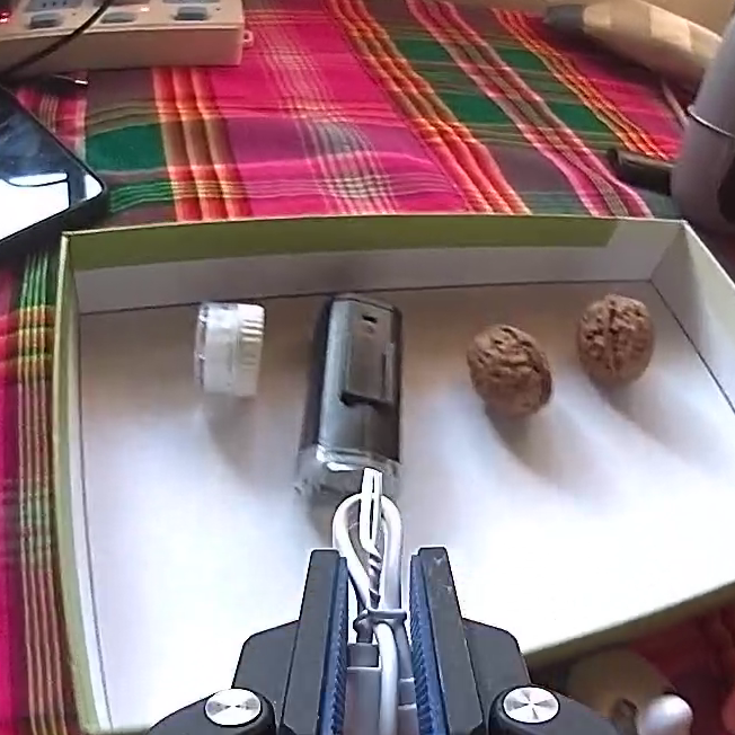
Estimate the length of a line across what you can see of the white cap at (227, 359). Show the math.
Real size ≈ 2.6 cm
Opposite edges: (226, 395), (231, 303)
Apparent size = √((231 − 226)² + (395 − 303)²) = 92 px
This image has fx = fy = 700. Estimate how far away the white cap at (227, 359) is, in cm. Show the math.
Depth = focal length × real size ÷ apparent size = 700 × 2.6 ÷ 92 = 19.8 cm
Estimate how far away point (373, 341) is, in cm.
20.8
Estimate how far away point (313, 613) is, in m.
0.099
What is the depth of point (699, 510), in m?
0.219
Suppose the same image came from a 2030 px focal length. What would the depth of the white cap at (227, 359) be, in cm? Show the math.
Depth = focal length × real size ÷ apparent size = 2030 × 2.6 ÷ 92 = 57.4 cm
